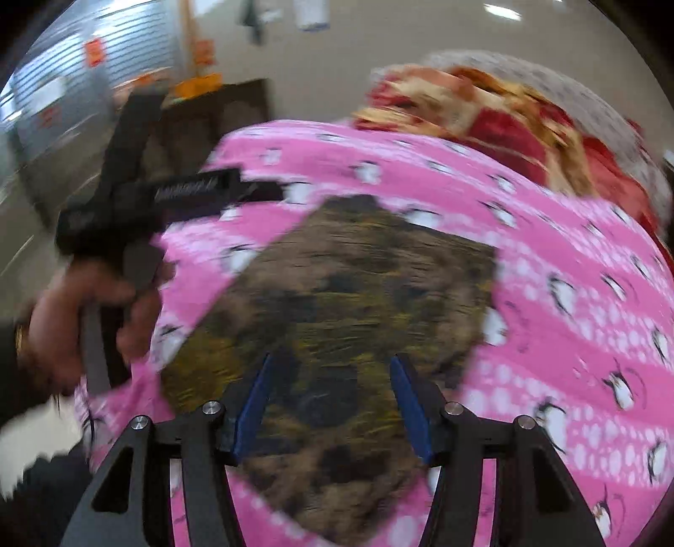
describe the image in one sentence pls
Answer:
A black gripper with blue-tipped fingers is over a dark mottled cloth on a pink penguin-print sheet, while a hand at the left holds a black pistol-grip tool and a patterned blanket is bunched up behind.
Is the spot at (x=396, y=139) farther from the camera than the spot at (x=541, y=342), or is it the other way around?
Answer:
the spot at (x=396, y=139)
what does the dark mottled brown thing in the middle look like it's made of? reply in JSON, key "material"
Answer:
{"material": "fabric"}
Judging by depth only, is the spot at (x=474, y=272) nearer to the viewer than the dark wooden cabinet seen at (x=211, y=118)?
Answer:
yes
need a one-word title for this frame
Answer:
Bedding
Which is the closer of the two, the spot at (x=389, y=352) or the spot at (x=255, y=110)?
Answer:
the spot at (x=389, y=352)
